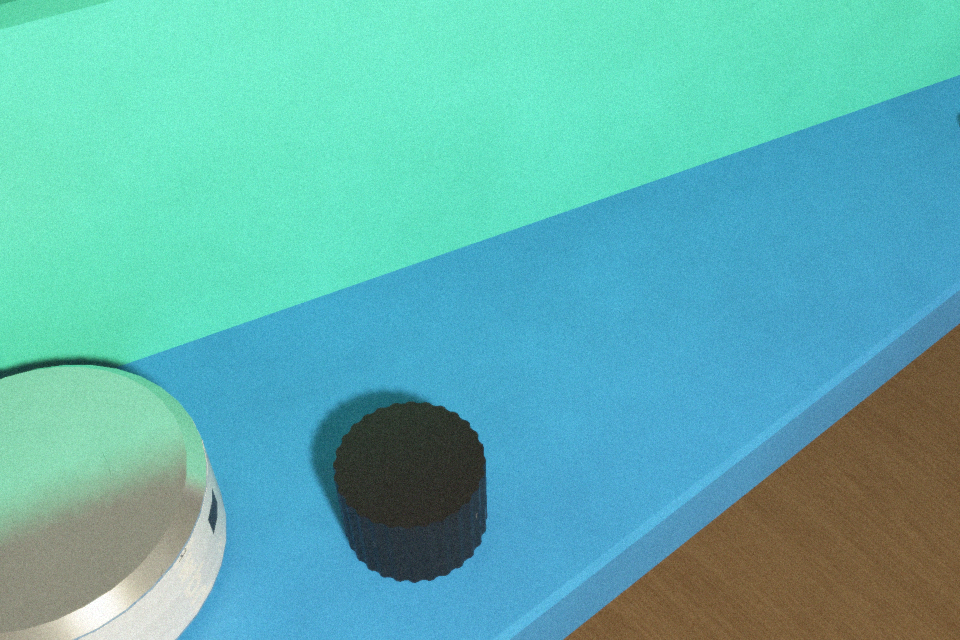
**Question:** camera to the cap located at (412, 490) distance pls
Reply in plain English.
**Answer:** Close to 0.279 m.

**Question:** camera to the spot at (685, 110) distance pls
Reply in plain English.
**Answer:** Close to 0.377 m.

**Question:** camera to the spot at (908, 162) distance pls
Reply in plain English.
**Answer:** Close to 0.399 m.

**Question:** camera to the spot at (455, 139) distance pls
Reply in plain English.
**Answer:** Close to 0.340 m.

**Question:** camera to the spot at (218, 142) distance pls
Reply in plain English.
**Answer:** Close to 0.302 m.

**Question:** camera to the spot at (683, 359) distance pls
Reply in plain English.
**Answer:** Close to 0.341 m.

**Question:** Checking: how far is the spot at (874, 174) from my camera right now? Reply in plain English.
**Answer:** About 0.395 m from the camera.

